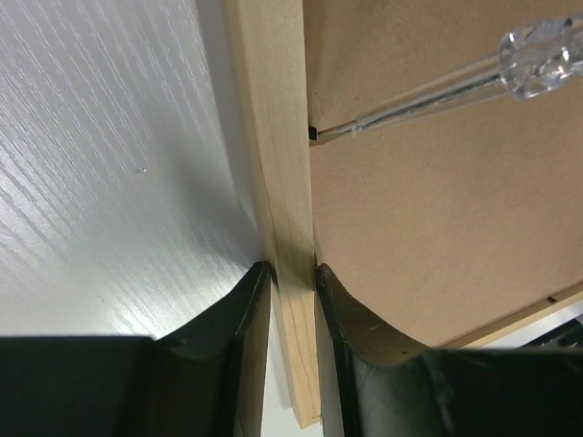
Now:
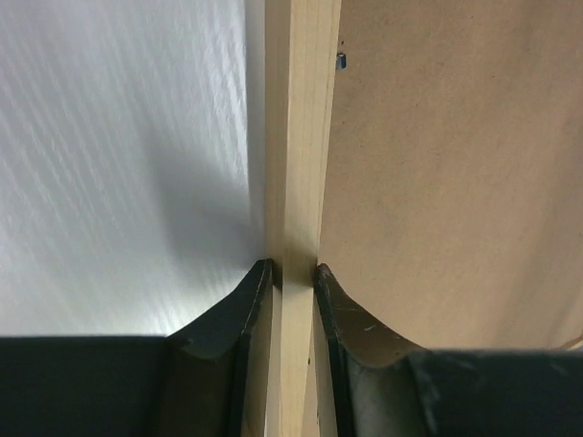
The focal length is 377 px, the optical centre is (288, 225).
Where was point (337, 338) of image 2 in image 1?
on the gripper
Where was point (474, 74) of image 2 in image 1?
out of view
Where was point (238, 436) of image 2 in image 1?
on the gripper
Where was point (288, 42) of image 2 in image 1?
moved
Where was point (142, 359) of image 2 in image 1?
on the gripper
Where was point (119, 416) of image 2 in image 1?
on the gripper
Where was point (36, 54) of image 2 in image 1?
out of view
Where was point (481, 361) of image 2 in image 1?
on the gripper
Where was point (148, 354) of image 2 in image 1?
on the gripper
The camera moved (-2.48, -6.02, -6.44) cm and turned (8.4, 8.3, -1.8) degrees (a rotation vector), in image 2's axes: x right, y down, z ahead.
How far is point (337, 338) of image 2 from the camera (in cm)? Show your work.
Same point in image 1: it moves with the camera, so can't triangulate
Estimated depth ≈ 7.7 cm
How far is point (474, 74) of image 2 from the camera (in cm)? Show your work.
Same point in image 1: out of view, so can't triangulate
Estimated depth ≈ 14.7 cm
